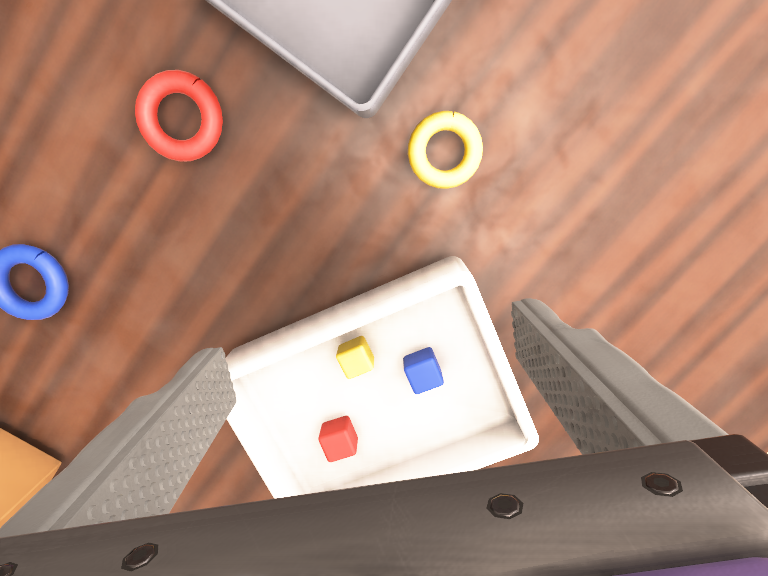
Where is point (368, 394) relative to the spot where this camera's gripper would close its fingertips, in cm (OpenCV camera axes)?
(-0.8, 6.6, 22.3)

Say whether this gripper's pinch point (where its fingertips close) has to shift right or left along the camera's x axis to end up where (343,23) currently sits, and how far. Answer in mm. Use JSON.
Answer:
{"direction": "left", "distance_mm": 24}

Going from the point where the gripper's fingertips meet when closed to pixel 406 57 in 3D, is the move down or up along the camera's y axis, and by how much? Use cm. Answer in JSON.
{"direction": "up", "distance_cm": 17.1}

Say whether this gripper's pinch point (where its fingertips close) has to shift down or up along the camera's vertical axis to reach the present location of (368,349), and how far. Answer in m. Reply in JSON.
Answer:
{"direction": "down", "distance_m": 0.025}

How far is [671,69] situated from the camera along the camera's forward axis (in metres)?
0.35

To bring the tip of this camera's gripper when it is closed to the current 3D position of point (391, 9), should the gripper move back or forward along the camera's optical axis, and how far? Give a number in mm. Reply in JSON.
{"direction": "forward", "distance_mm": 158}

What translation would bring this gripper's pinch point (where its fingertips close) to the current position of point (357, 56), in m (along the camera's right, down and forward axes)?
(-0.014, -0.196, 0.167)

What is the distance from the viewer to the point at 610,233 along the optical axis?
0.39 m

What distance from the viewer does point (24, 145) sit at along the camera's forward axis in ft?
1.23

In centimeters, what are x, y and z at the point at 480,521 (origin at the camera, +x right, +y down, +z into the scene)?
(1.3, 3.0, 6.2)

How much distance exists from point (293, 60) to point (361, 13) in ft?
0.28

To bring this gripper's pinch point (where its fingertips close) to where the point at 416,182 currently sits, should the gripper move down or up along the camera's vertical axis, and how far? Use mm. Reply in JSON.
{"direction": "up", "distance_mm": 109}

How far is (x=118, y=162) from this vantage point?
0.38 meters

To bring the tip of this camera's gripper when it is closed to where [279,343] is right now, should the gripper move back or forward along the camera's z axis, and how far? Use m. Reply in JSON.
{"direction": "forward", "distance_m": 0.183}

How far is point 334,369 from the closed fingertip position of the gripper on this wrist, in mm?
224

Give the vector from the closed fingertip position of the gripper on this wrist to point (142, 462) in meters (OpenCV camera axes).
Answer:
(-0.056, 0.019, -0.064)

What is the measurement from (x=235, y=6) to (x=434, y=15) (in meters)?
0.15

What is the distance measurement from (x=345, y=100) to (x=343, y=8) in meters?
0.10

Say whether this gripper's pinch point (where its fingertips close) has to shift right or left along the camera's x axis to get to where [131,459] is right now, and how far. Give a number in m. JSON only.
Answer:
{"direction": "left", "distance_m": 0.056}

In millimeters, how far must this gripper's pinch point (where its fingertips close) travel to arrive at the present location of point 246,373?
209
